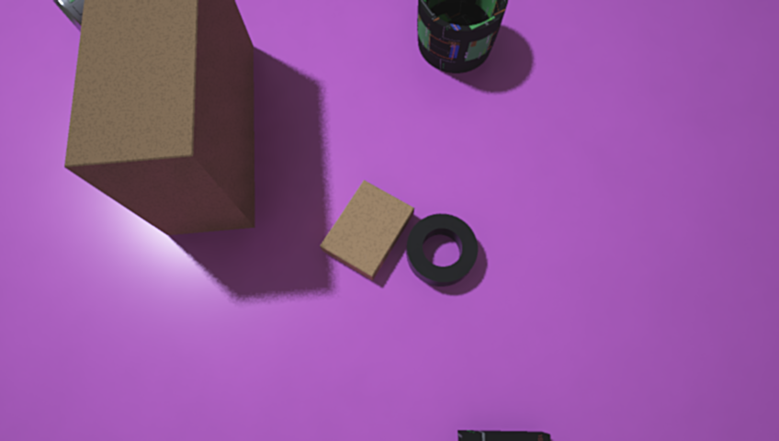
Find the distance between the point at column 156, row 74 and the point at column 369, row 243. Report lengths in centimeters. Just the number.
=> 19.4
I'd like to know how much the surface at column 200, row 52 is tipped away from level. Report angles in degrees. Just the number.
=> 89
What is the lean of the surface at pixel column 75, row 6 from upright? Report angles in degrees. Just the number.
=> 56
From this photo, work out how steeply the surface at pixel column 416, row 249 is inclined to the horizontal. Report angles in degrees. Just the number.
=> 0
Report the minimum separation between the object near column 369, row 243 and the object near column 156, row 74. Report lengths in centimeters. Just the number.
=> 6.2
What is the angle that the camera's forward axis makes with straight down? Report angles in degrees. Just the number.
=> 18
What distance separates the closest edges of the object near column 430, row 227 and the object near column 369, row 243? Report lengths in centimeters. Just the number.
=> 0.8
